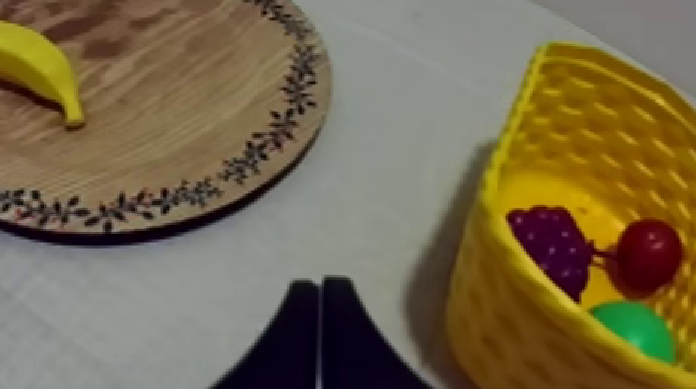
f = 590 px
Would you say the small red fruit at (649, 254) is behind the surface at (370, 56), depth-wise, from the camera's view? nope
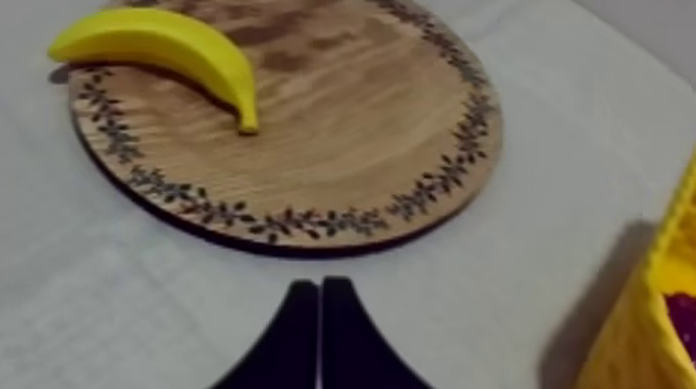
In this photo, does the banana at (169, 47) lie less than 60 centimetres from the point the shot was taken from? yep
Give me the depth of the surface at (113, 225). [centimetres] 30
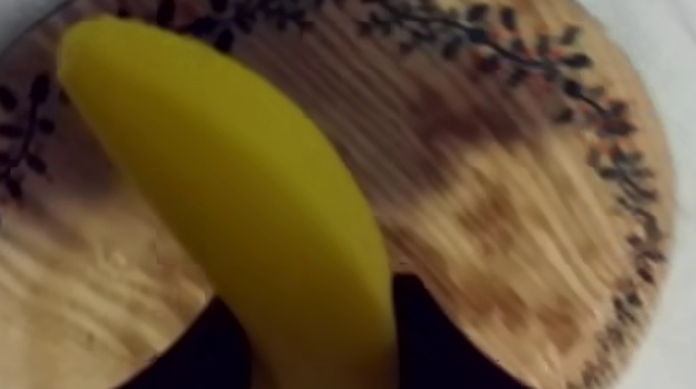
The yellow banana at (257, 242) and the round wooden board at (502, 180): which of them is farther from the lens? round wooden board
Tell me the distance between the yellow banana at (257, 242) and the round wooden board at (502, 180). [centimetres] 11
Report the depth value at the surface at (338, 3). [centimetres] 14
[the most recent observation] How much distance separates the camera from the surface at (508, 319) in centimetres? 23
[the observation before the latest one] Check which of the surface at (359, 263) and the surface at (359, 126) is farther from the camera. surface at (359, 126)
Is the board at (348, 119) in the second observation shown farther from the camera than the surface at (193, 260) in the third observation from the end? yep
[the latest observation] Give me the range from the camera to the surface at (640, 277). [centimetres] 23
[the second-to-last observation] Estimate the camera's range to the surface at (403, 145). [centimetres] 38
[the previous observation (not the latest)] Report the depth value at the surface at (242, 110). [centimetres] 36
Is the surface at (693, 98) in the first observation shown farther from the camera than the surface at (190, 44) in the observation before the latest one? yep
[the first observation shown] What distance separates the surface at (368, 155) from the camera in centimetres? 38
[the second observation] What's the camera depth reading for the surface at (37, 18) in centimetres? 39
